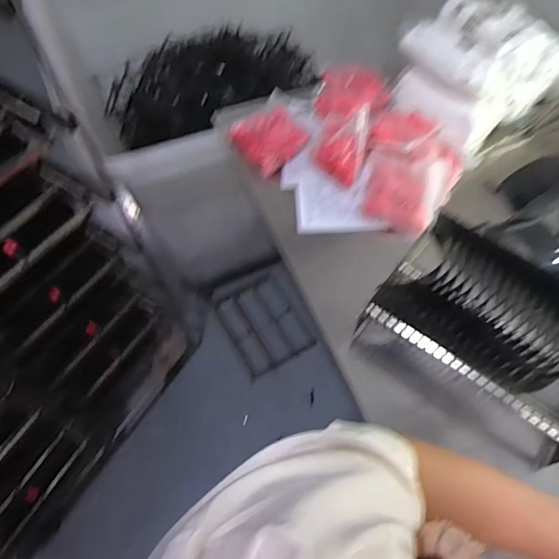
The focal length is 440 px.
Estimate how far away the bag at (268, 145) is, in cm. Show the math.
Opposite edges: (236, 122), (280, 170)
Physical size ≈ 11.8 cm
Size in the image = √((280 − 236)² + (170 − 122)²) = 65 px
Depth = focal length × physical size / size in the image = 440 × 11.8 / 65 = 79.9 cm
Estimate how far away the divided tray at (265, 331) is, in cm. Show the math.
Opposite edges: (225, 288), (272, 370)
Physical size ≈ 31.2 cm
Size in the image = √((272 − 225)² + (370 − 288)²) = 95 px
Depth = focal length × physical size / size in the image = 440 × 31.2 / 95 = 144.5 cm
